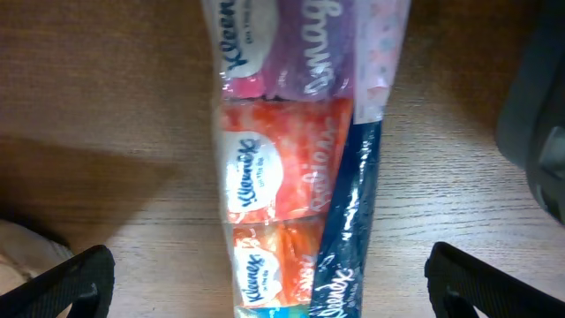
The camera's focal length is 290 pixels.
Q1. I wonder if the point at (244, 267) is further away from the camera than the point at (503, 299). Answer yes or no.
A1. yes

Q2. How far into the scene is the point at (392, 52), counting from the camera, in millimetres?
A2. ~92 mm

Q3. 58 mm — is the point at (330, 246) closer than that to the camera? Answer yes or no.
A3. no

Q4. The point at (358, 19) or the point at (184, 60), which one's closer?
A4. the point at (358, 19)

